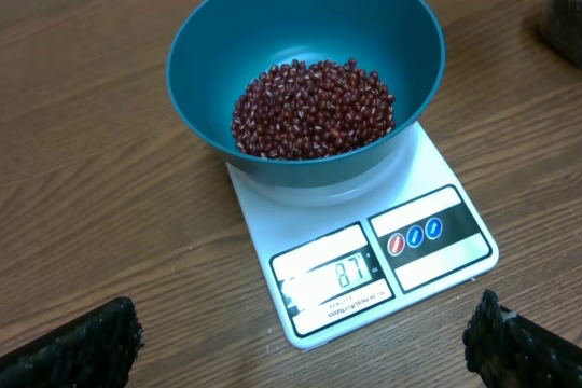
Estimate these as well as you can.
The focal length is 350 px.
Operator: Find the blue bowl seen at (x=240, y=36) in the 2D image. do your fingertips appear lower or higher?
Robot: lower
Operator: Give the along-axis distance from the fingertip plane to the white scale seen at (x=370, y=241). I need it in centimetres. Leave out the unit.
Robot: 12.8
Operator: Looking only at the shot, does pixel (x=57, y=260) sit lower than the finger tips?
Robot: no
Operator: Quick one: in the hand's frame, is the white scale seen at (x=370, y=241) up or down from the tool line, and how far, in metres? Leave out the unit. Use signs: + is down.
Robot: 0.061
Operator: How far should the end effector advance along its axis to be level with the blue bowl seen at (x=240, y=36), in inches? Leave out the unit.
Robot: 8.6
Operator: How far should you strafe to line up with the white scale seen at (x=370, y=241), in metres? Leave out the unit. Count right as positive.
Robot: 0.041
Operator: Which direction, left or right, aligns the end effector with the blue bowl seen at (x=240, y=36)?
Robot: left
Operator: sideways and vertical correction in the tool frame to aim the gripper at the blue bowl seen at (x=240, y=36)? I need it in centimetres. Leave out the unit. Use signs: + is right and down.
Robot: (-5.3, -6.4)
